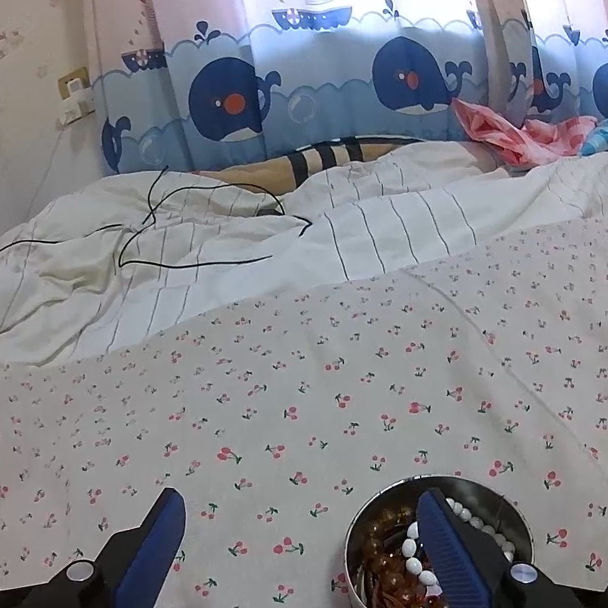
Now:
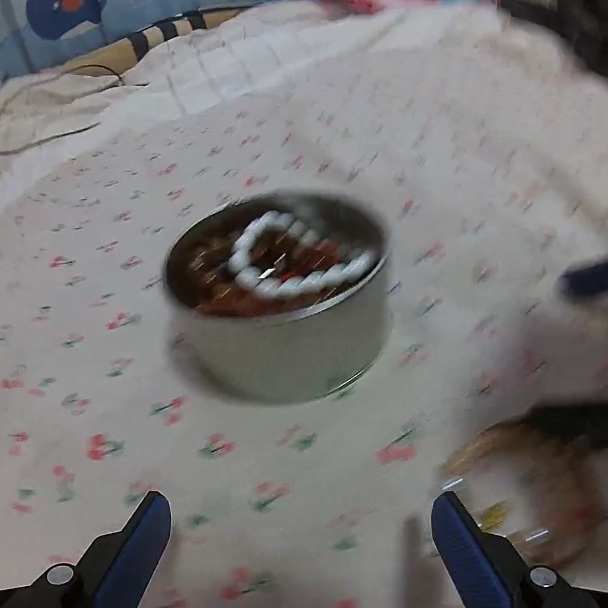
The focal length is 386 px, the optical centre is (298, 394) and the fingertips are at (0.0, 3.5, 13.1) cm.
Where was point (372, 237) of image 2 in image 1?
[520, 530]
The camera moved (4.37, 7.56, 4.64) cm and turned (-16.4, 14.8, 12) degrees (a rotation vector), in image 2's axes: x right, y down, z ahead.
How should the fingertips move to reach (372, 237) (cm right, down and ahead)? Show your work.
Match in image 1: (520, 530)
Lens distortion: too large to triangulate
Depth by eye ≈ 16.0 cm
Right of the camera ≈ 3.3 cm
Down from the camera ≈ -7.0 cm
Offset = (right, down, depth) - fingertips = (3.3, -7.0, 16.0) - (0.0, 3.5, 13.1) = (3.3, -10.5, 2.9) cm
Between the fingers? no
